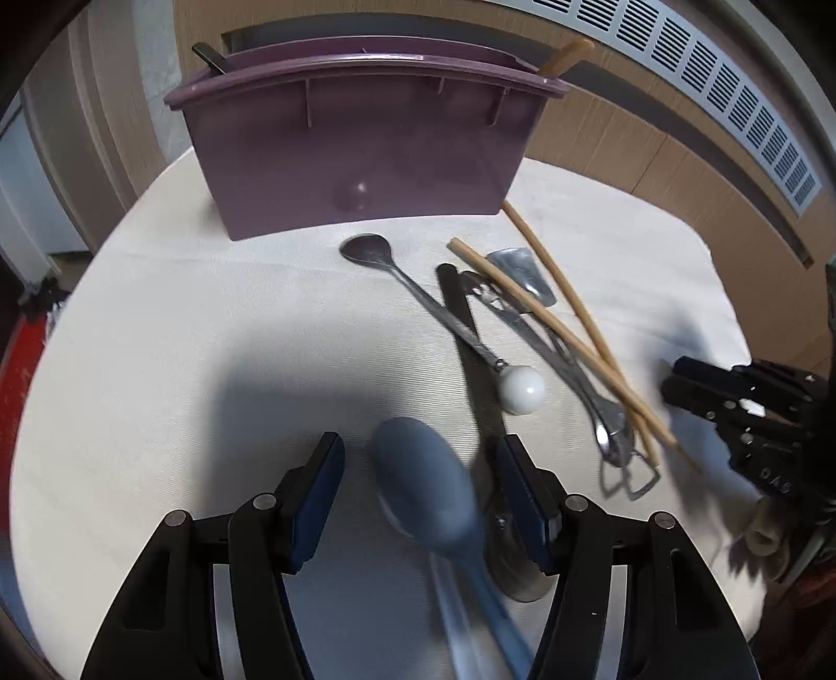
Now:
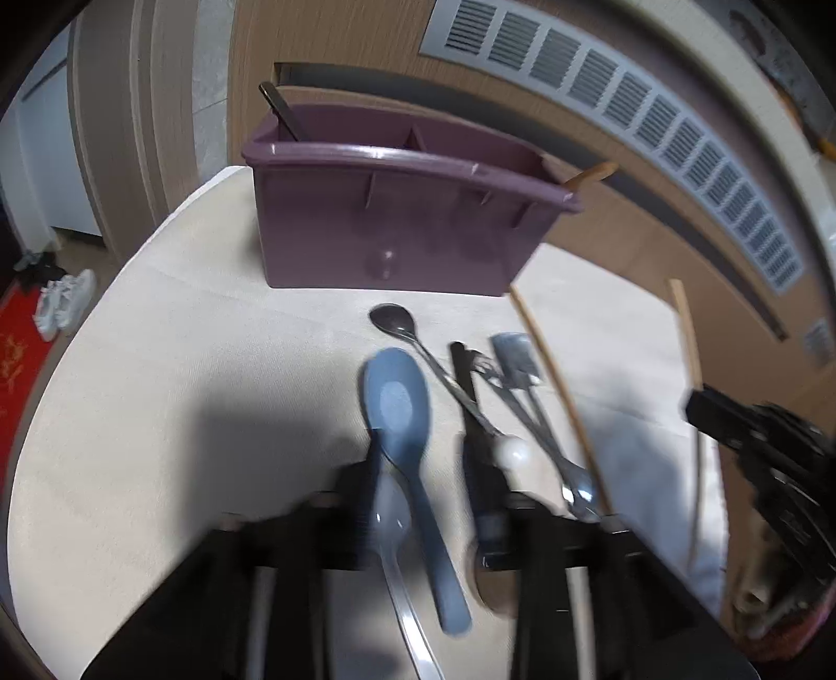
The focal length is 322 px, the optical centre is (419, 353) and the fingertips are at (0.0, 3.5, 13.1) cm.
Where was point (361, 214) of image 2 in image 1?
[310, 137]
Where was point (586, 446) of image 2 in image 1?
[615, 374]
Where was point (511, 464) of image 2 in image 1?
[526, 402]
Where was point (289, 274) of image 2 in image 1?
[248, 221]
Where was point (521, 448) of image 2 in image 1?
[537, 381]
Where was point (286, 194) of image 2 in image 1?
[220, 131]
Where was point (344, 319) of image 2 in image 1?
[312, 257]
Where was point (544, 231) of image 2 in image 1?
[528, 129]
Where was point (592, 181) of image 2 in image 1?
[568, 64]
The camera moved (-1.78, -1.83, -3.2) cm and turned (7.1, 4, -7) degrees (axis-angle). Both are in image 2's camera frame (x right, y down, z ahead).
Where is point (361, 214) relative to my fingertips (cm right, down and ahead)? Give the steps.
Match in image 1: (310, 137)
Lens distortion: too large to triangulate
Depth by eye ≈ 15.8 cm
Right of the camera ≈ -3.1 cm
Down from the camera ≈ -7.4 cm
Offset = (right, down, depth) − fingertips = (-3.1, -7.4, 15.8) − (0.0, 3.5, 13.1) = (-3.1, -10.9, 2.7) cm
If I closed now, would that point be between the fingertips? no
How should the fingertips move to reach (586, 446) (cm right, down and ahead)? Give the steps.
Match in image 1: (615, 374)
Lens distortion: too large to triangulate
Depth by eye ≈ 19.1 cm
Right of the camera ≈ 11.3 cm
Down from the camera ≈ 6.3 cm
Offset = (right, down, depth) − fingertips = (11.3, 6.3, 19.1) − (0.0, 3.5, 13.1) = (11.3, 2.8, 6.0) cm
If I closed now, would that point be between the fingertips? no
